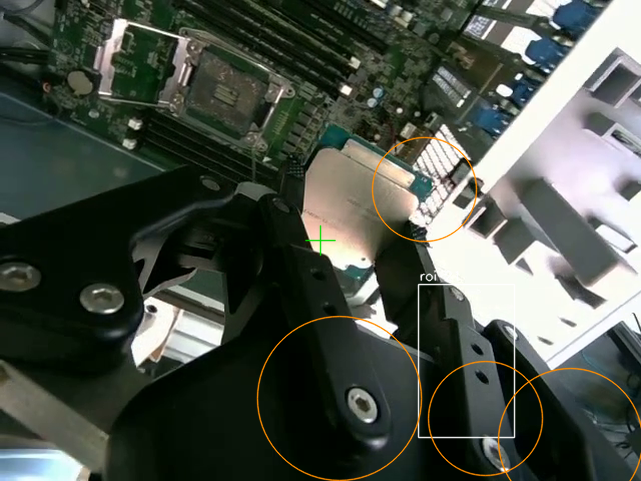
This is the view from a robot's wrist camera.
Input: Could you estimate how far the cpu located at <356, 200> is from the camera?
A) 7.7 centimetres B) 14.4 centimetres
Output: B
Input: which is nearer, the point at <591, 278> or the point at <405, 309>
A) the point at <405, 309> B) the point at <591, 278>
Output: A
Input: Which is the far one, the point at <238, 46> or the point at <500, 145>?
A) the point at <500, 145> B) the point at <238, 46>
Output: B
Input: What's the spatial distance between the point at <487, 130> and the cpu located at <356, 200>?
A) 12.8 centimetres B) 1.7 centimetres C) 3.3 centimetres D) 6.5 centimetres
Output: A
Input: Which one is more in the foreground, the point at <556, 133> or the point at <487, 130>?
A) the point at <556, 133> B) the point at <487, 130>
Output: B
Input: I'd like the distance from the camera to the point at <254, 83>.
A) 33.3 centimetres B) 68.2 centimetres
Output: A
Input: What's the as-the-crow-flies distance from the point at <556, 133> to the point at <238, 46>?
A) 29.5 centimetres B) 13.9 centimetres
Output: A
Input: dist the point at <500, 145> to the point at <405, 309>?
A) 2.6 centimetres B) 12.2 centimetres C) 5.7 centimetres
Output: B
